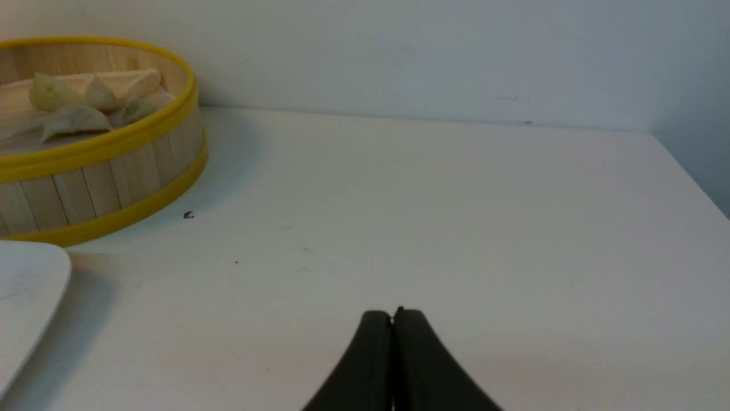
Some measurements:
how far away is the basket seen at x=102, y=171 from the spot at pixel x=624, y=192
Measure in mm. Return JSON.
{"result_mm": 411}

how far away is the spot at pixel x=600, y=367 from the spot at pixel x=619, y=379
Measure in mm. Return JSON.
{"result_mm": 11}

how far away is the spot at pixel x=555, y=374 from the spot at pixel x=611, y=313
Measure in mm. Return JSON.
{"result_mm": 68}

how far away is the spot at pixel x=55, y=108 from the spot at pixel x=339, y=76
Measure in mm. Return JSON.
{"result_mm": 266}

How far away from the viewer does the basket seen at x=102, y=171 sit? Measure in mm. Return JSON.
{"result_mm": 363}

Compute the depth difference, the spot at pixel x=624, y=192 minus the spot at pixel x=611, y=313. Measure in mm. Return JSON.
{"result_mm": 120}

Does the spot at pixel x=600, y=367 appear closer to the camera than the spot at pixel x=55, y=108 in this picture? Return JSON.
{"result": true}

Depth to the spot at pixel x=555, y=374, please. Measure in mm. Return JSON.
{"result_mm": 283}

